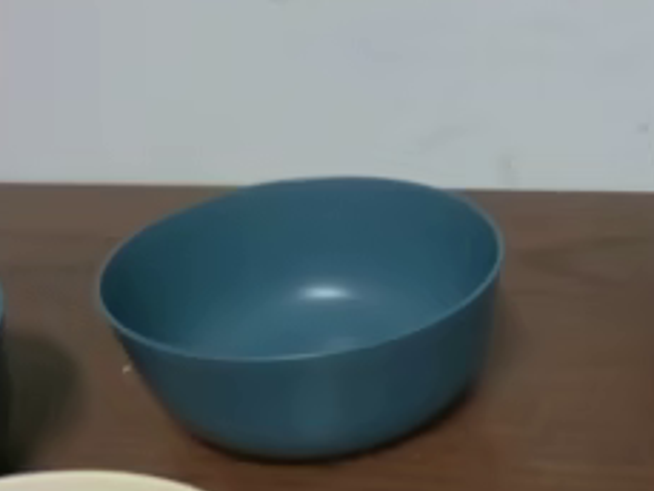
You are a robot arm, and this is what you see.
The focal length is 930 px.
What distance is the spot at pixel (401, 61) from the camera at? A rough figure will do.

60 cm

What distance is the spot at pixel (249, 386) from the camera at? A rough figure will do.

36 cm

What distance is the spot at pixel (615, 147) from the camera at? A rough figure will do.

58 cm

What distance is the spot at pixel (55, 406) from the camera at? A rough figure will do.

45 cm

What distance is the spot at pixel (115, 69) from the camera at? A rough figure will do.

65 cm

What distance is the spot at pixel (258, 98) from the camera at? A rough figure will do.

63 cm

